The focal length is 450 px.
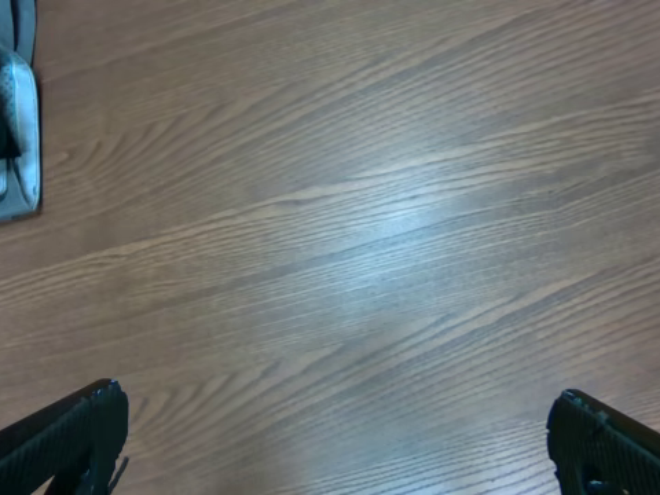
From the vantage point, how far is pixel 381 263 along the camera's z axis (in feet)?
1.49

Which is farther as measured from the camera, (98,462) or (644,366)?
(644,366)

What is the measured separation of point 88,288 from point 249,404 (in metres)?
0.21

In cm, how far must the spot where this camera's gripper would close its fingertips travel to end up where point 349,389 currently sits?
36.4

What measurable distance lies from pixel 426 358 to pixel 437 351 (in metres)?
0.01

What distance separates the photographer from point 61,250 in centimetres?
48.8

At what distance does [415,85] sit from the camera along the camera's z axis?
47.2 centimetres

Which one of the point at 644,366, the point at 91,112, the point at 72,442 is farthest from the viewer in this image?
the point at 91,112

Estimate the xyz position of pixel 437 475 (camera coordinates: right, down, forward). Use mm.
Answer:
(104, 220, 426)

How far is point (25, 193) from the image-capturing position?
0.48 m

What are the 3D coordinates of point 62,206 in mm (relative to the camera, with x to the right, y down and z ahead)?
(-293, -45, 494)

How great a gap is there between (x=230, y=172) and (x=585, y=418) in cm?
44.2

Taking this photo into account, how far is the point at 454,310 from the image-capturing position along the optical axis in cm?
44.2

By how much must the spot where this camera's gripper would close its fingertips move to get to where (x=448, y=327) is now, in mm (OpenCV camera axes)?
(117, 46, 345)

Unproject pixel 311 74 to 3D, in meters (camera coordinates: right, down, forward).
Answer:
(-0.020, -0.187, 0.485)

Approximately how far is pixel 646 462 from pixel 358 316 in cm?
38.7

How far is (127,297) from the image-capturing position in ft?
1.56

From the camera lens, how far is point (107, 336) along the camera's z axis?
47.2cm

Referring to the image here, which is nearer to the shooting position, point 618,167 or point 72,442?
point 72,442

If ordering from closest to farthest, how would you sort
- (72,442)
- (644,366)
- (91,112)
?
1. (72,442)
2. (644,366)
3. (91,112)

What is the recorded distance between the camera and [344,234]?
0.46 metres

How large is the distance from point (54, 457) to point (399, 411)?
0.40 meters

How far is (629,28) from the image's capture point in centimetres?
45.8

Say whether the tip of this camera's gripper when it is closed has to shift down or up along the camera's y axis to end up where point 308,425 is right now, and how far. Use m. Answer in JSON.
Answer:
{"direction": "down", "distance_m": 0.143}

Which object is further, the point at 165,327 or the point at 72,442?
the point at 165,327

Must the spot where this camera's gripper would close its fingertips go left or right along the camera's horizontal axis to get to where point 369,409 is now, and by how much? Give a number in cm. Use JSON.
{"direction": "right", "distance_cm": 3.7}

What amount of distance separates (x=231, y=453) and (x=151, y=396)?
0.329 ft
